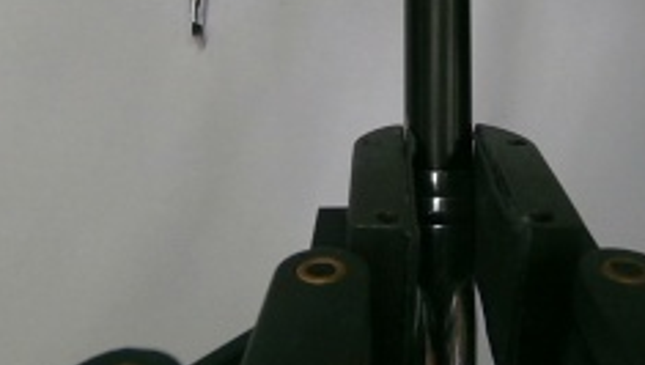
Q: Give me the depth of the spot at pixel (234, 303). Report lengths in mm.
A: 186 mm.
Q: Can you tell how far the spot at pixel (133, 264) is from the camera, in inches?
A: 7.6 in.
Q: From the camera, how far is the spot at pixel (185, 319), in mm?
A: 187 mm.
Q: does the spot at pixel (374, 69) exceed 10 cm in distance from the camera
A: Yes.
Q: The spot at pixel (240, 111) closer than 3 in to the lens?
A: No.
